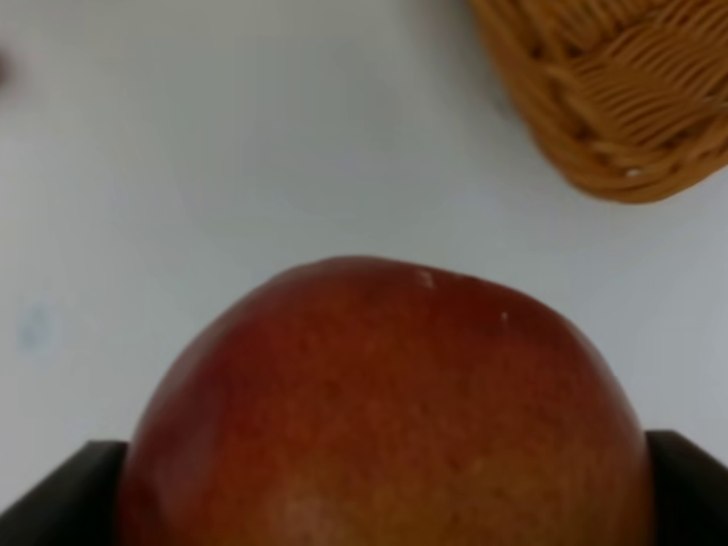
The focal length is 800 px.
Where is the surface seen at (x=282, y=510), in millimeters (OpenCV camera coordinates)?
(-9, 25, 85)

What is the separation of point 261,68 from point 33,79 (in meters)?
0.063

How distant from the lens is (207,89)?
0.769 feet

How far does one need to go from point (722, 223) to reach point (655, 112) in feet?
0.331

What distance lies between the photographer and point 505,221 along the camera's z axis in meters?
0.274

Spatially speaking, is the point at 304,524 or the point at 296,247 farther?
the point at 296,247

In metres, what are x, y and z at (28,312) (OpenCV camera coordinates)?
(-0.095, 0.011, 0.227)

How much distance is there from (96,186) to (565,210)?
0.511 ft

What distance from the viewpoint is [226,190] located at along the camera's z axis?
24.1cm

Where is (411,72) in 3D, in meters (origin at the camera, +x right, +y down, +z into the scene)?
(0.015, -0.063, 0.254)

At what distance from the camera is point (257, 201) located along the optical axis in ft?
0.801

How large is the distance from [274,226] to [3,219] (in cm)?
7.6

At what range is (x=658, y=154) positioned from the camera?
20.9cm

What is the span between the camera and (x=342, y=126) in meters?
0.250

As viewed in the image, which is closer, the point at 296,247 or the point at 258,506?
the point at 258,506

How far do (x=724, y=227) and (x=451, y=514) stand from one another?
25.8 centimetres

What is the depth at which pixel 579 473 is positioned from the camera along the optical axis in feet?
0.298

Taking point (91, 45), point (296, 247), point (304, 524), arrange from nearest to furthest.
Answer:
point (304, 524) → point (91, 45) → point (296, 247)

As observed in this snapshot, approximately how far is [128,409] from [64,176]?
2.80 inches

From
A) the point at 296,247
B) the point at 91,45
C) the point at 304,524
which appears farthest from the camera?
the point at 296,247

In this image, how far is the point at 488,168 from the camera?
269mm

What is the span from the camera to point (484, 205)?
10.65 inches
